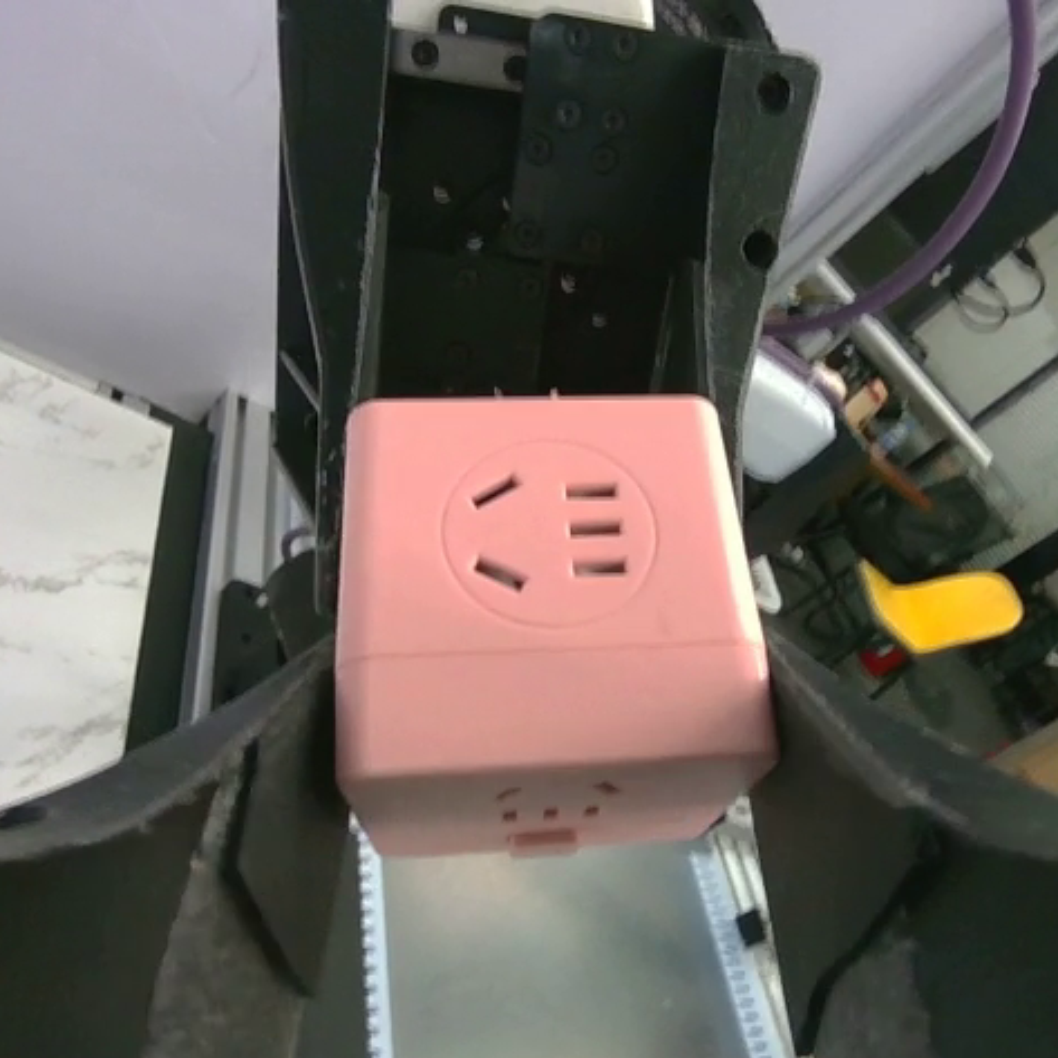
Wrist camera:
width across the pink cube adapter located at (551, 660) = 57 millimeters
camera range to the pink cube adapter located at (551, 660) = 114 millimeters
